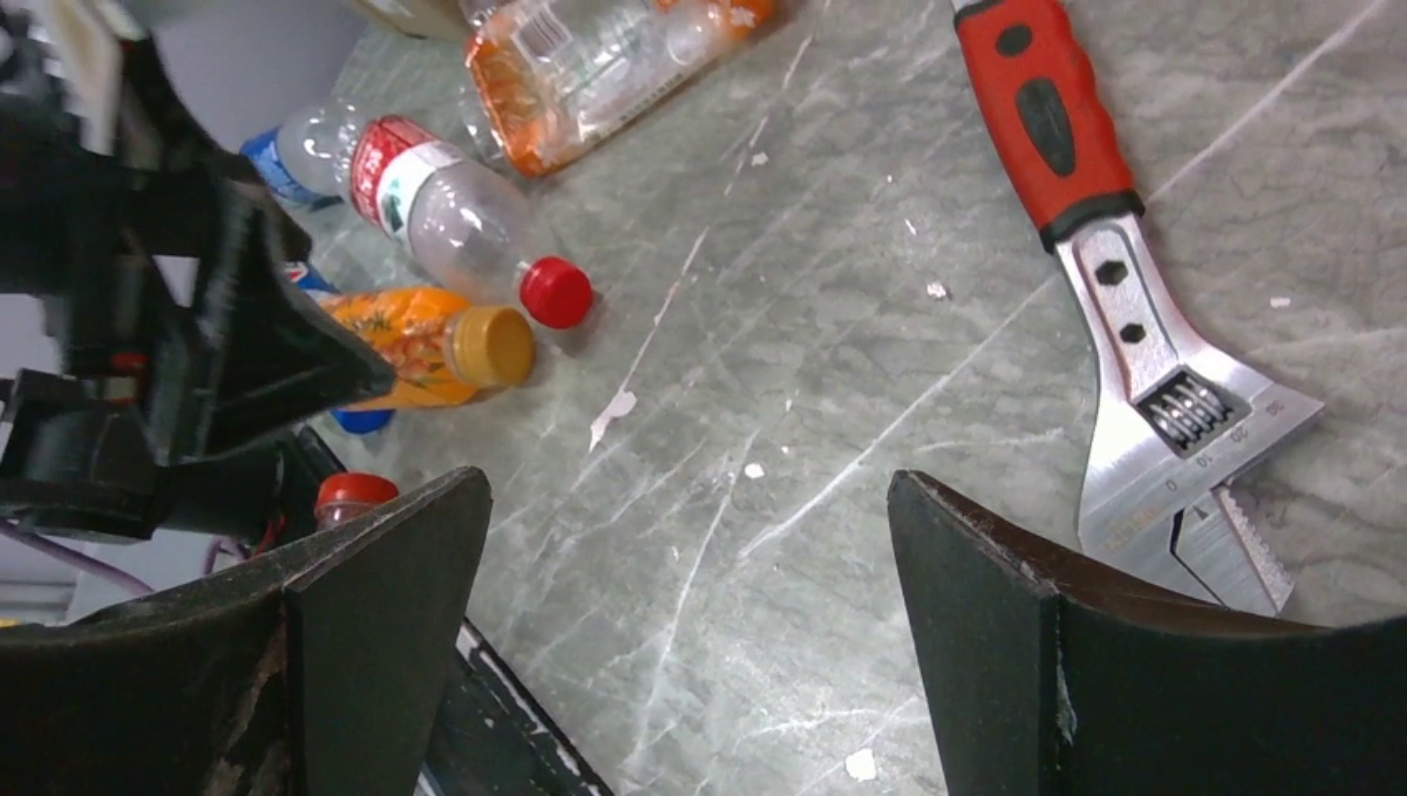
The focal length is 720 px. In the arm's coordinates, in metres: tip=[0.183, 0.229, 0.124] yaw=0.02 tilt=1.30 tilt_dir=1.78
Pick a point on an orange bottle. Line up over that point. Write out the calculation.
Orange bottle: pixel (457, 347)
Where the gripper would land: (901, 556)
Offset right in the image ≈ -0.191 m
Offset up in the image ≈ 0.109 m
Image right, in the arm's axes = (cos(yaw), sin(yaw)) = (cos(0.02), sin(0.02)) = (1.000, 0.020)
Image up, in the arm's axes = (-sin(yaw), cos(yaw)) = (-0.020, 1.000)
Move = offset right × image right + offset up × image up = -0.191 × (1.000, 0.020) + 0.109 × (-0.020, 1.000) = (-0.193, 0.105) m
Target = tip + move = (0.183, 0.229) + (-0.193, 0.105) = (-0.010, 0.334) m
Distance to move = √((-0.193)² + 0.105²) = 0.220 m
Already lined up (within 0.02 m)? 0.220 ≥ 0.02, so no
